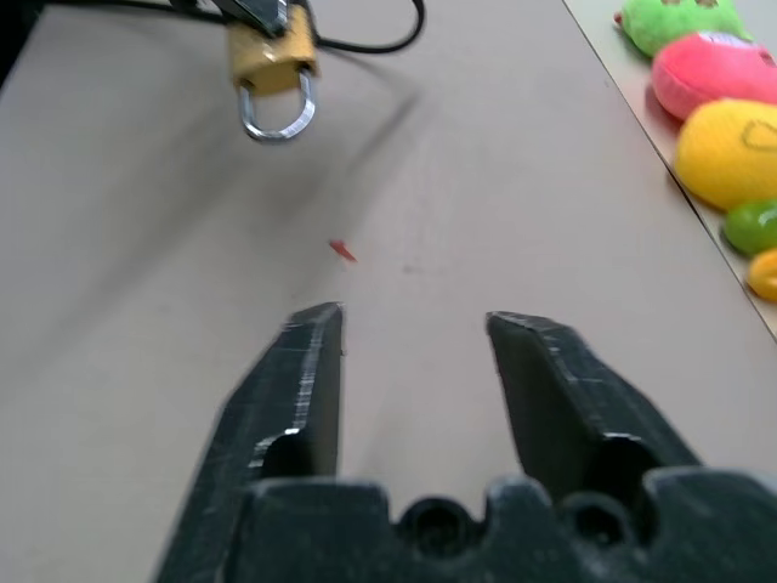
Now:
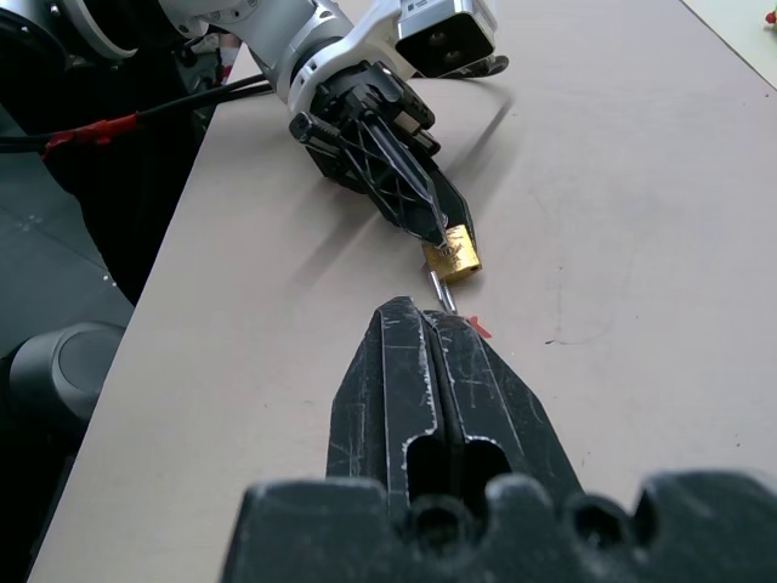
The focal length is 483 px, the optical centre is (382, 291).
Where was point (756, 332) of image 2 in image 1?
[573, 276]
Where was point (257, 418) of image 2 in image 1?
[105, 321]
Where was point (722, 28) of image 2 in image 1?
[583, 20]
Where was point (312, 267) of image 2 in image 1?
[177, 175]
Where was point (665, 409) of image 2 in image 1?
hidden
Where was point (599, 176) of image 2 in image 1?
[467, 129]
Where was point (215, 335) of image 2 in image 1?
[57, 233]
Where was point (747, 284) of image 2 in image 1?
[571, 238]
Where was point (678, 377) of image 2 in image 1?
[509, 307]
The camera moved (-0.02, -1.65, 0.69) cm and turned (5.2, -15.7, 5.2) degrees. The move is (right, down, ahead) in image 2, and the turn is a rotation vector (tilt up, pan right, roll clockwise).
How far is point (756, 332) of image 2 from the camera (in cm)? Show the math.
In image 1: (573, 276)
Lens distortion: small
Without the rotation = (573, 276) rotated by (-5.2, 15.7, -5.2) degrees = (749, 294)
Disparity in y = 294 - 332 = -38 px
Pixels from centre = 294 - 291 = 3 px
Depth = (focal length * move down - pixels from centre * move ahead) / disparity = (483 * (-1.65) - 3 * 0.69) / (-38) = (-796.95 - 2.07) / (-38) = -799.02 / (-38) = 21.0 cm
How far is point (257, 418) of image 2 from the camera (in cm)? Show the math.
In image 1: (105, 321)
Lens distortion: small
Without the rotation = (105, 321) rotated by (-5.2, 15.7, -5.2) degrees = (263, 377)
Disparity in y = 377 - 418 = -41 px
Pixels from centre = 377 - 291 = 86 px
Depth = (focal length * move down - pixels from centre * move ahead) / disparity = (483 * (-1.65) - 86 * 0.69) / (-41) = (-796.95 - 59.34) / (-41) = -856.29 / (-41) = 20.9 cm
